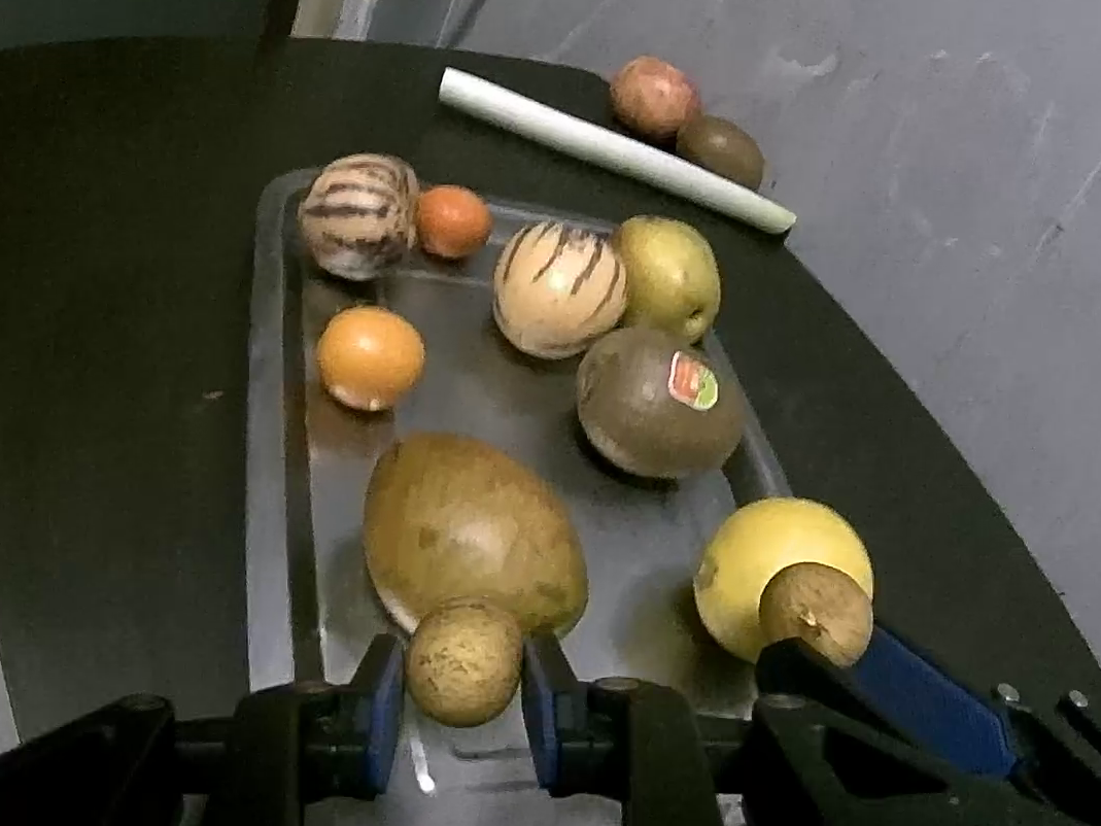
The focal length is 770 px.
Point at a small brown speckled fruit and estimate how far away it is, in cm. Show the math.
Pixel: (463, 662)
Opposite edges: (457, 728), (468, 602)
Size in the image = sqrt((468 - 457)**2 + (728 - 602)**2) = 126 px
Actual size ~ 2.6 cm
Depth = focal length * actual size / size in the image = 770 * 2.6 / 126 = 15.9 cm
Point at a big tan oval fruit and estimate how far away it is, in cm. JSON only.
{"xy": [472, 544], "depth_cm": 18.8}
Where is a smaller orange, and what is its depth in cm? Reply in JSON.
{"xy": [453, 219], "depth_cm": 31.8}
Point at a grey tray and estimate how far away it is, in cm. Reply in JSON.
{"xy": [273, 415], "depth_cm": 23.2}
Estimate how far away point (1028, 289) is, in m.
0.35
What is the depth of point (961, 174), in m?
0.37
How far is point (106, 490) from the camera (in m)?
0.21
